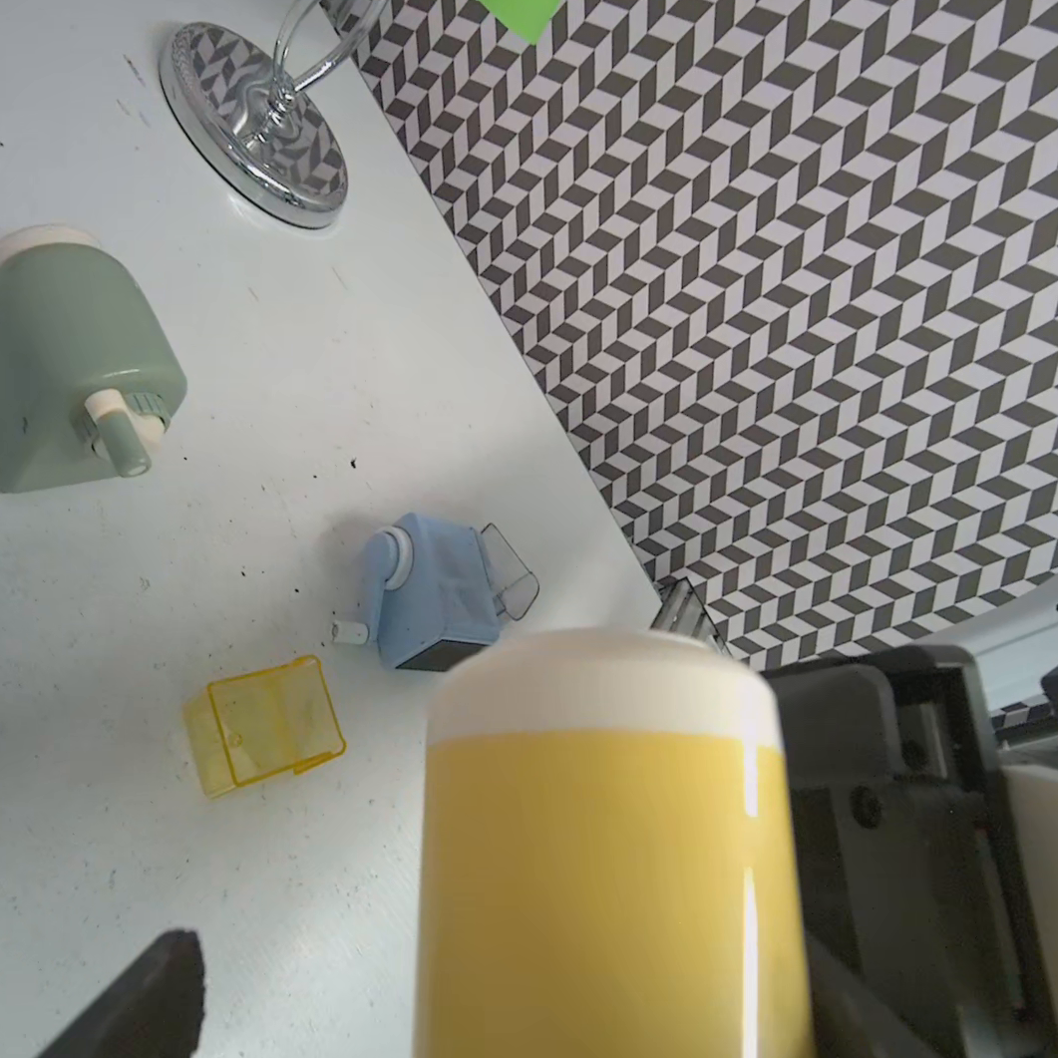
**Question:** From end to end, how long is the yellow sharpener at x=259, y=721? In cm, please.
**Answer:** ~7.7cm

